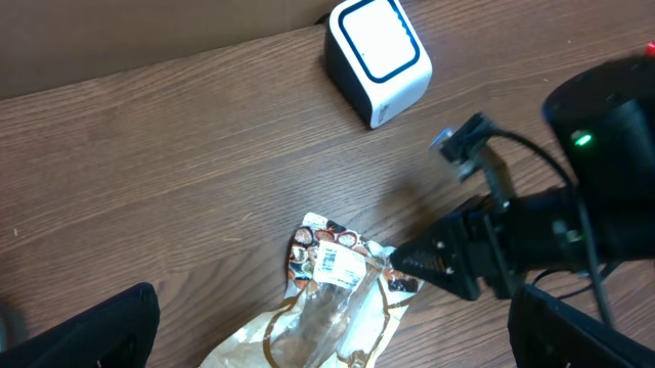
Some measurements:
Operator: Which one is less deep in the scene, point x=256, y=257 or point x=557, y=115?
Options: point x=557, y=115 | point x=256, y=257
Robot: point x=557, y=115
Operator: is point x=449, y=352 closer than 10 cm to the camera
Options: No | Yes
Robot: No
Operator: Which is farther out, point x=501, y=277 or point x=430, y=261?
Options: point x=501, y=277 | point x=430, y=261
Robot: point x=430, y=261
